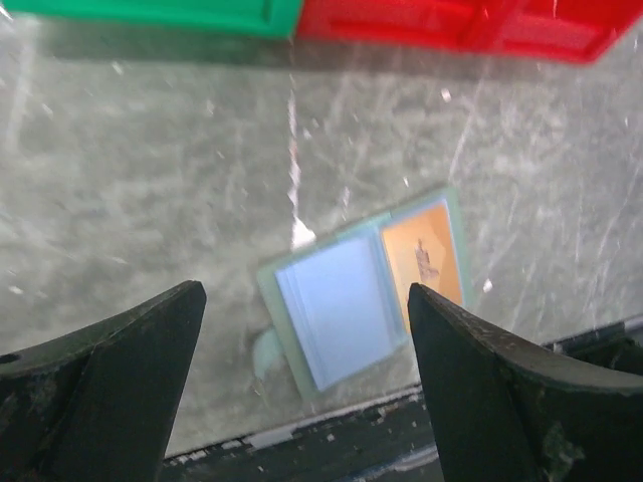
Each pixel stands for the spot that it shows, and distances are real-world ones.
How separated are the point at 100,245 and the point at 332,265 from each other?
0.13 meters

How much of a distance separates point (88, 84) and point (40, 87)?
0.066ft

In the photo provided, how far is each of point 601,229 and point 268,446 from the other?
36.8 cm

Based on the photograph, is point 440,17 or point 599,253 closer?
point 440,17

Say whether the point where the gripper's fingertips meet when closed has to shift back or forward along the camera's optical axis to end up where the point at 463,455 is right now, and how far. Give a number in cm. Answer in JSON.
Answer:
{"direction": "back", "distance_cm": 5.5}

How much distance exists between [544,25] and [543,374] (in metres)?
0.26

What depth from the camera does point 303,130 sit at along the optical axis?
240mm

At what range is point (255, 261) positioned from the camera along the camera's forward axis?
0.796 ft

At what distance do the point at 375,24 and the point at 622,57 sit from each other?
28.7cm

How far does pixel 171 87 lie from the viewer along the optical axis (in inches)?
8.10

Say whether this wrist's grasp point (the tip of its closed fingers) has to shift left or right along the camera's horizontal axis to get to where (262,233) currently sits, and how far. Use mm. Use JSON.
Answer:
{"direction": "left", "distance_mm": 37}

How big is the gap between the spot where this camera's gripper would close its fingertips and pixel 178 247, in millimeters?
110

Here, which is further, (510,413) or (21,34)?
(21,34)

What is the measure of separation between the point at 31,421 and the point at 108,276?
0.535 ft

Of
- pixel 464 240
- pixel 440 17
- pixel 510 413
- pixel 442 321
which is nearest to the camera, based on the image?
pixel 510 413

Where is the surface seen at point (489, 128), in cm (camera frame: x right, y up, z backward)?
(13.1, 8.9, -30.2)

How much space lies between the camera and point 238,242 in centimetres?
23.6

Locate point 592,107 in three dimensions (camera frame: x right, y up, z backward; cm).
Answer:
(24.3, 12.1, -34.8)

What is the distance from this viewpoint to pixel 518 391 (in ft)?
0.23

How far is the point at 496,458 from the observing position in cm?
7.8

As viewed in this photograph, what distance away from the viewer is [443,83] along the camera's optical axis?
0.908 ft

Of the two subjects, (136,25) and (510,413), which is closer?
(510,413)

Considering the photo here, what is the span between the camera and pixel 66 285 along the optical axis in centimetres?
20.2

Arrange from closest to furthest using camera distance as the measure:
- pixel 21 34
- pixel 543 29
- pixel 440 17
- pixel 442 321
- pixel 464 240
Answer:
1. pixel 442 321
2. pixel 21 34
3. pixel 440 17
4. pixel 543 29
5. pixel 464 240

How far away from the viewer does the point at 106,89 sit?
0.636 ft

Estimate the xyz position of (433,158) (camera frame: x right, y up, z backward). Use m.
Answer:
(0.082, 0.062, -0.284)

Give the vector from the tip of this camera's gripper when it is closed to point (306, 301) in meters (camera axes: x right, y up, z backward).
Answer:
(-0.010, -0.019, -0.104)
